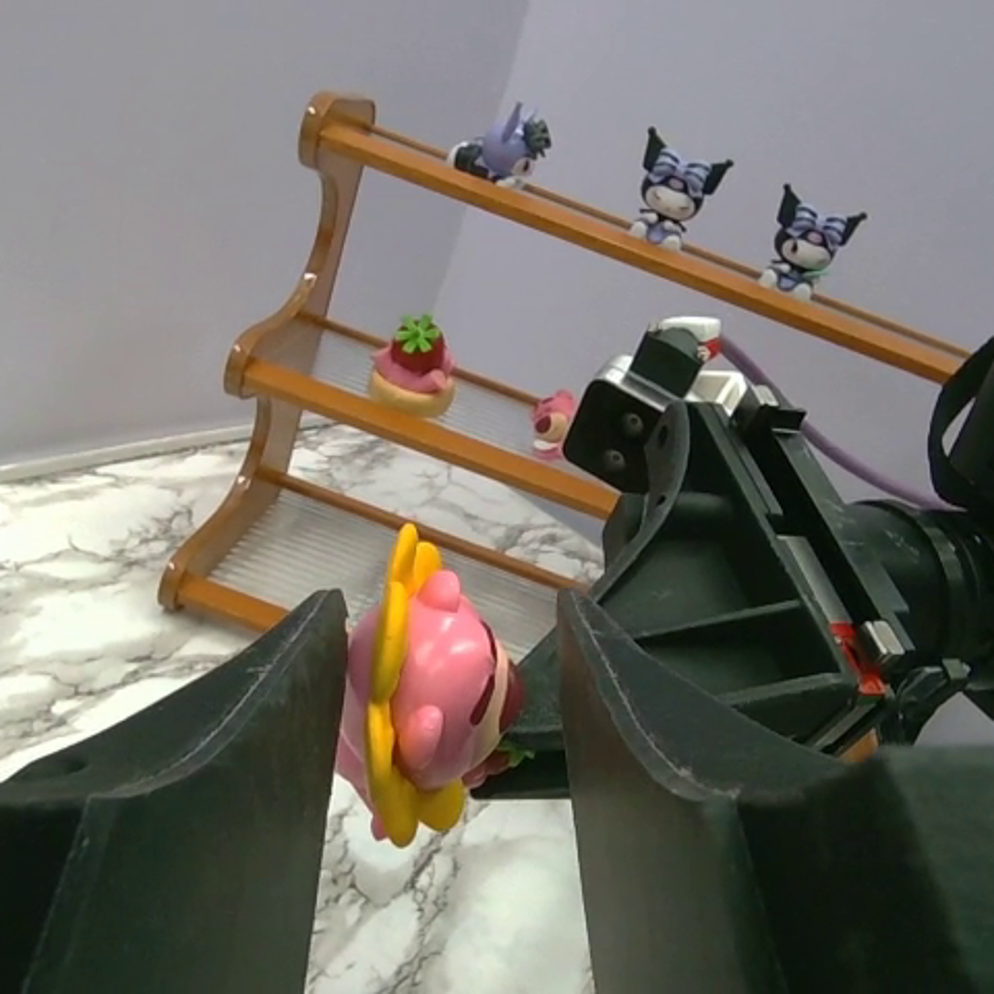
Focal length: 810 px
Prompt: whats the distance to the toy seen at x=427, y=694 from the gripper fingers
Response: roughly 1.9 cm

